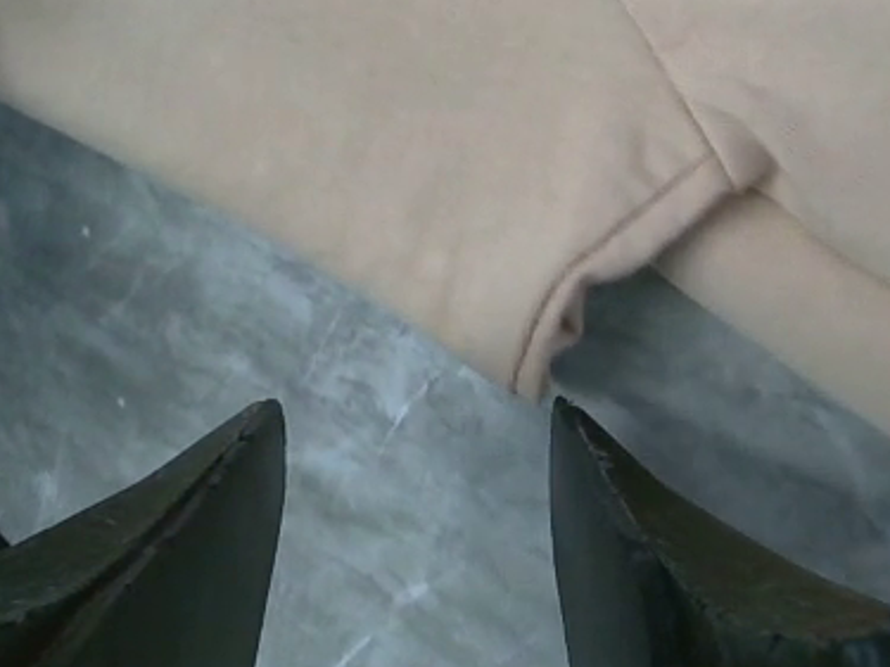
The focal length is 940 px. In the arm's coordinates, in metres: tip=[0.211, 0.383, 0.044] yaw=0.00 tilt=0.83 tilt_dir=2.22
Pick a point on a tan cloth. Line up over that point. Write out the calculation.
Tan cloth: at (471, 27)
Going straight down, the gripper lands at: (509, 379)
Error right in the picture: about 0.004 m
Error up in the picture: about 0.062 m
Picture right, in the arm's axes = (cos(yaw), sin(yaw)) = (cos(0.00), sin(0.00)) = (1.000, 0.000)
Picture up, in the arm's axes = (-sin(yaw), cos(yaw)) = (0.000, 1.000)
Move = error right * picture right + error up * picture up = 0.004 * (1.000, 0.000) + 0.062 * (0.000, 1.000) = (0.004, 0.062) m
New position = tip + move = (0.211, 0.383) + (0.004, 0.062) = (0.215, 0.445) m
Distance to move = sqrt(0.004^2 + 0.062^2) = 0.062 m
Lined up before the move (within 0.02 m)? 0.062 >= 0.02, so no
